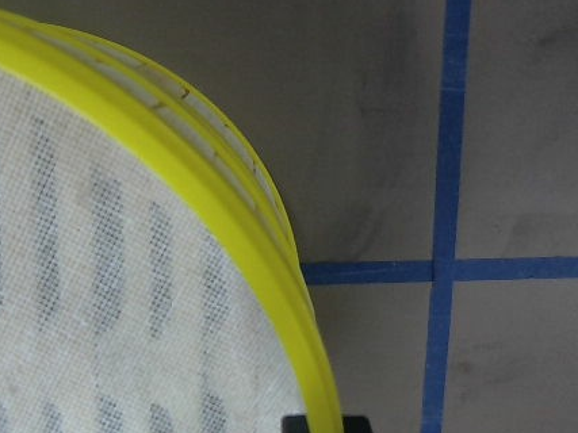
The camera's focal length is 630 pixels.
the surface at <274, 98> depth from viewpoint (mm): 247
the surface at <345, 48> depth from viewpoint (mm): 244
the surface at <317, 259> depth from viewpoint (mm): 265
the surface at <88, 340> depth from viewpoint (mm): 155
the surface at <339, 372> depth from viewpoint (mm): 279
the surface at <519, 12> depth from viewpoint (mm): 245
depth of the surface at <524, 127> (mm): 257
dist the surface at <524, 127> to the surface at <345, 48> (mm): 81
